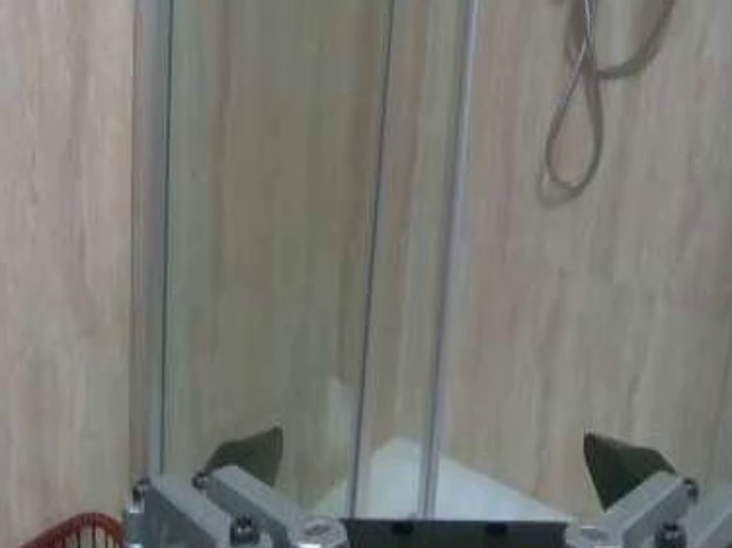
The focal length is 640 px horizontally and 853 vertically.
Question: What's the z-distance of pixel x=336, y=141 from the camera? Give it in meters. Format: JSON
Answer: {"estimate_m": 0.776}

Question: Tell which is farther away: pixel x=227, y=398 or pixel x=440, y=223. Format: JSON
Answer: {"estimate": "pixel x=227, y=398"}

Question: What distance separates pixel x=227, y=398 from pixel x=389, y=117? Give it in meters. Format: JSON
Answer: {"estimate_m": 0.418}

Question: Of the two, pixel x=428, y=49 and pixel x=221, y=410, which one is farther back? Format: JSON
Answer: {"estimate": "pixel x=221, y=410"}

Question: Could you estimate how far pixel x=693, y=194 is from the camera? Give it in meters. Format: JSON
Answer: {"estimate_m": 1.308}

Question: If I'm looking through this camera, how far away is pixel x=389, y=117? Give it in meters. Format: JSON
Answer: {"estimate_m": 0.728}

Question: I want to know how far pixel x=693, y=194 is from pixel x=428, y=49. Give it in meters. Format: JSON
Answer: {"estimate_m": 0.870}

